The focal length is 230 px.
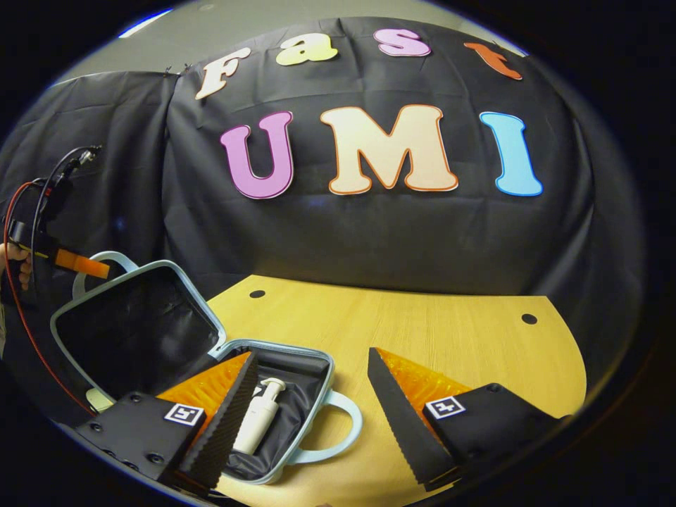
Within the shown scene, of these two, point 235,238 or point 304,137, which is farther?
point 235,238

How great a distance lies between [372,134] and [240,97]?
0.55 metres

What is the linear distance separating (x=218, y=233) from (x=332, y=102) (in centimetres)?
69.1

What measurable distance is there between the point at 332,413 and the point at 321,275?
1.706ft

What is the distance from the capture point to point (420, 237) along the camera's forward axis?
642mm

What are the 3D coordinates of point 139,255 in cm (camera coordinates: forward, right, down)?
(64.8, -79.3, 0.5)

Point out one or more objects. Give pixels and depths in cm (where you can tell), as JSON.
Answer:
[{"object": "white pump bottle", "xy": [255, 416], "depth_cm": 24.2}, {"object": "wooden table", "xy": [422, 338], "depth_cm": 48.4}, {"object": "handle", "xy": [123, 260]}]

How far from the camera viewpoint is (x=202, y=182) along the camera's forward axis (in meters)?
0.74

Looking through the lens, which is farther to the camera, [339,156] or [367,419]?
[339,156]

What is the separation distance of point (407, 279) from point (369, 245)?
172mm

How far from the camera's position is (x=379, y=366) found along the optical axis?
0.414 feet

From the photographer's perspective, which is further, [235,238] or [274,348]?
[235,238]

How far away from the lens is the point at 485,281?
0.62 m

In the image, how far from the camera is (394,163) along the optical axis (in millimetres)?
595

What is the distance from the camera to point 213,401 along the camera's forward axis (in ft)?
0.24

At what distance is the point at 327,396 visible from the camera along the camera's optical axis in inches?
11.37

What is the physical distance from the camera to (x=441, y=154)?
559mm

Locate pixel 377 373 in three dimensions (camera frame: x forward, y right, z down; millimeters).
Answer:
(125, 28, 86)
